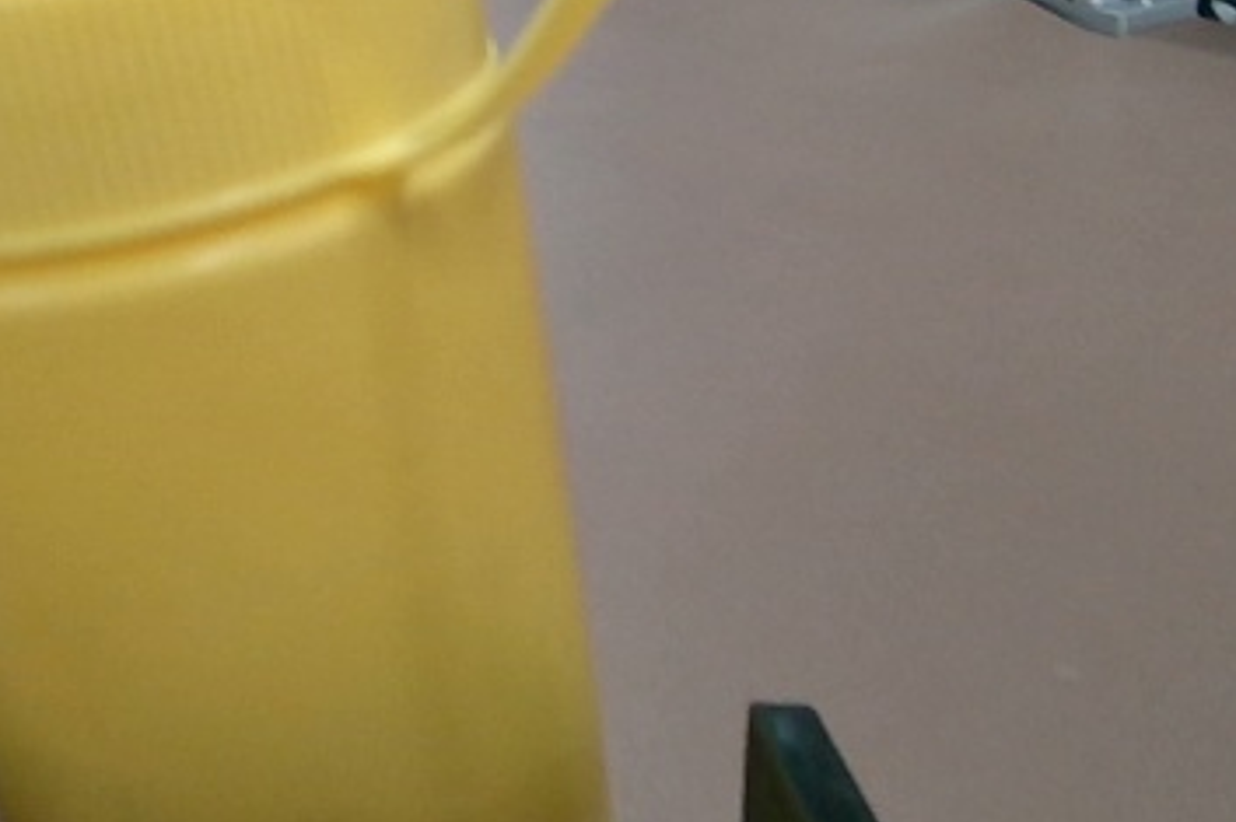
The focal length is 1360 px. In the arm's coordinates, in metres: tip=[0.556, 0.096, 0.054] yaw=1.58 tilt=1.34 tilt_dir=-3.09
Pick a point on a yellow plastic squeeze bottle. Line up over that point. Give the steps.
Yellow plastic squeeze bottle: at (134, 96)
Spot straight below the gripper: below the image
Error right in the image ≈ 0.007 m
Error up in the image ≈ -0.051 m (measured parallel to the ground, though from here the point appears above the landing spot)
Image right, in the arm's axes = (cos(yaw), sin(yaw)) = (cos(1.58), sin(1.58)) = (-0.009, 1.000)
Image up, in the arm's axes = (-sin(yaw), cos(yaw)) = (-1.000, -0.009)
Move = error right × image right + error up × image up = 0.007 × (-0.009, 1.000) + (-0.051) × (-1.000, -0.009) = (0.051, 0.007) m
Target = tip + move = (0.556, 0.096) + (0.051, 0.007) = (0.607, 0.103) m
Length of the move = √(0.051² + 0.007²) = 0.051 m
Lined up before the move (within 0.02 m)? 0.051 ≥ 0.02, so no
